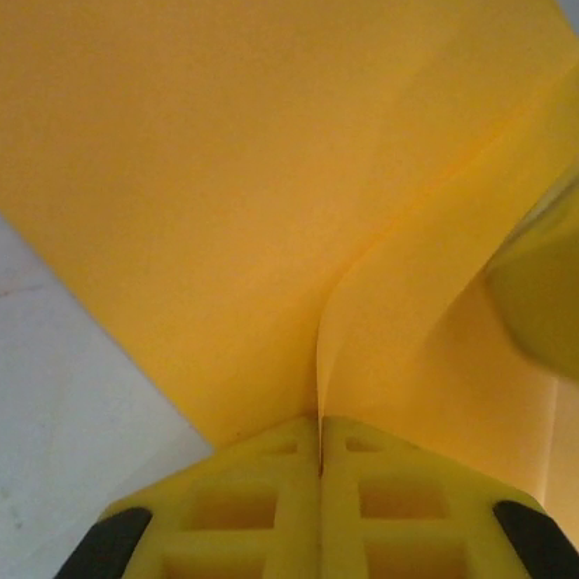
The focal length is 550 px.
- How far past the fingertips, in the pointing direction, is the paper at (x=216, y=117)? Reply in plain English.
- Projected onto the approach axis, the distance from the fingertips to the paper at (x=216, y=117) comes to 1.9 centimeters.
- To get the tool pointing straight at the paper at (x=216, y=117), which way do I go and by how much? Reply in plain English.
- The alignment correction needed for the paper at (x=216, y=117) in the end effector's frame is 1.7 centimeters left and 5.2 centimeters up.
